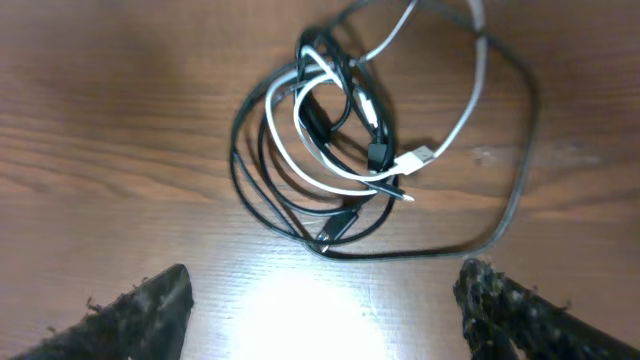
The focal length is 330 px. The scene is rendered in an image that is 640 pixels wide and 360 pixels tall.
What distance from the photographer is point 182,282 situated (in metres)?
0.095

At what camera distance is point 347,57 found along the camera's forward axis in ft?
0.768

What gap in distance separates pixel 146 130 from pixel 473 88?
0.268 m

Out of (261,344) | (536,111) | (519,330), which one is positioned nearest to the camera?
(519,330)

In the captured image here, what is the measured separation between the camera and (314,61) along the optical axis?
240 mm

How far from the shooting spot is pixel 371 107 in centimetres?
23.4

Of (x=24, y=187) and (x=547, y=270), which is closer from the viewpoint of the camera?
(x=547, y=270)

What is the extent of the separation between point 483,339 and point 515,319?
1.8 centimetres

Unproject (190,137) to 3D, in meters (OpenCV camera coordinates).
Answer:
(-0.107, -0.035, 0.274)

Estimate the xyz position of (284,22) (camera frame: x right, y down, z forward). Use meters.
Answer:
(-0.026, -0.124, 0.257)

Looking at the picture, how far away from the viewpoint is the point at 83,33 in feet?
0.941

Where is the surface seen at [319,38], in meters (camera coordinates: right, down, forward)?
(0.002, -0.107, 0.246)

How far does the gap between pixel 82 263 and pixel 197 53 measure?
0.219 m

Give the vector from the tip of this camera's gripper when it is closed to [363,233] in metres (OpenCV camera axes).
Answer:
(0.037, 0.008, 0.159)

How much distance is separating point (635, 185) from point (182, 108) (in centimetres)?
34.4

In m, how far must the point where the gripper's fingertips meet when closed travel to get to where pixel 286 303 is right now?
0.186

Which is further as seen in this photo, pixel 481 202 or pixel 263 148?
pixel 263 148

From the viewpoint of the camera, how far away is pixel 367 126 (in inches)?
9.58

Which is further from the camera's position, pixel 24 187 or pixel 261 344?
pixel 24 187

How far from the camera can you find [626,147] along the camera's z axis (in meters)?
0.222

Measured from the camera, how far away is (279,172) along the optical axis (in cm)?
26.3

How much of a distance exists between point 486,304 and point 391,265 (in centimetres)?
17.1

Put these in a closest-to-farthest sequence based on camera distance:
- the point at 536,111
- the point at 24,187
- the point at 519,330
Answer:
the point at 519,330 < the point at 536,111 < the point at 24,187

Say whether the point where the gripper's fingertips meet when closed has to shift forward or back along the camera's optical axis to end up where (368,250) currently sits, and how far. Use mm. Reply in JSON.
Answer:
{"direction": "forward", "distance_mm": 159}

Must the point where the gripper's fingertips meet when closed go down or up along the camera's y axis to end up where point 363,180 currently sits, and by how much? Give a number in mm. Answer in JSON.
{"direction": "up", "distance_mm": 33}

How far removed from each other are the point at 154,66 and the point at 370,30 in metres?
0.184

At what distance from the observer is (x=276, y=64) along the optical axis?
26.0cm
